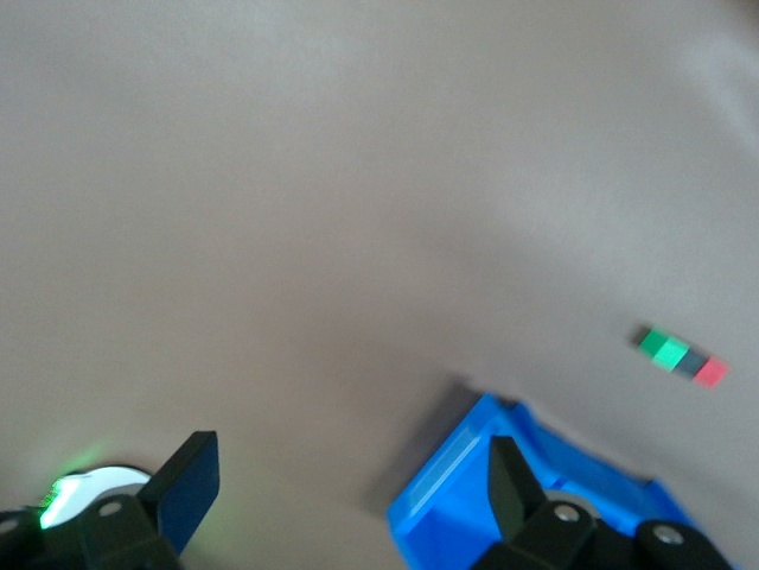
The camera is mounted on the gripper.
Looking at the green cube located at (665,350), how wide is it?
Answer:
0.050 m.
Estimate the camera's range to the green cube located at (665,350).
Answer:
0.586 m.
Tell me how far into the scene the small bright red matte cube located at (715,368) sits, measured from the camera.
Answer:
0.597 m.
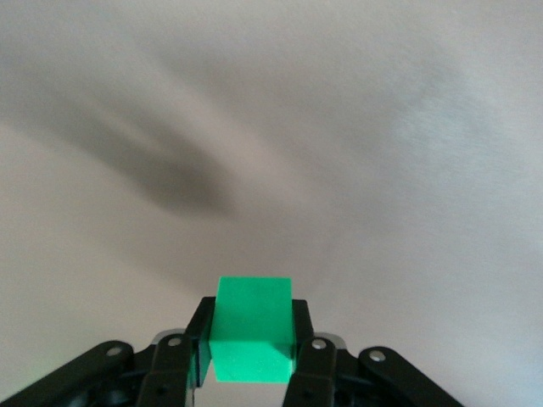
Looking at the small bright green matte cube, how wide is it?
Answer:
0.031 m.
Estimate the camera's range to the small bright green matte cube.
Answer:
0.122 m.
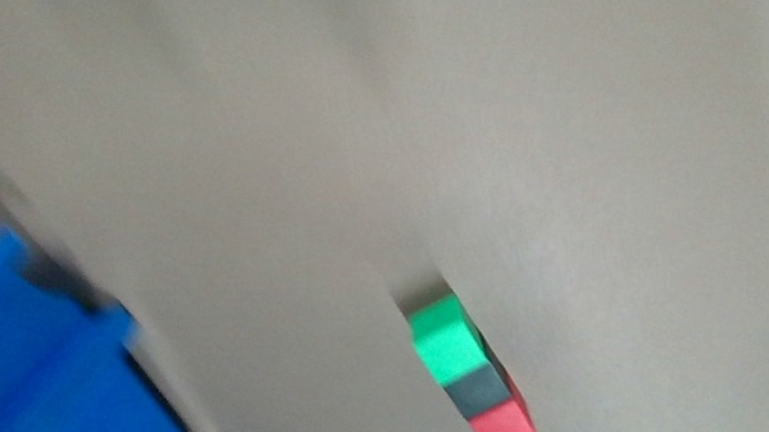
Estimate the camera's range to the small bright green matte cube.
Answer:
0.355 m.
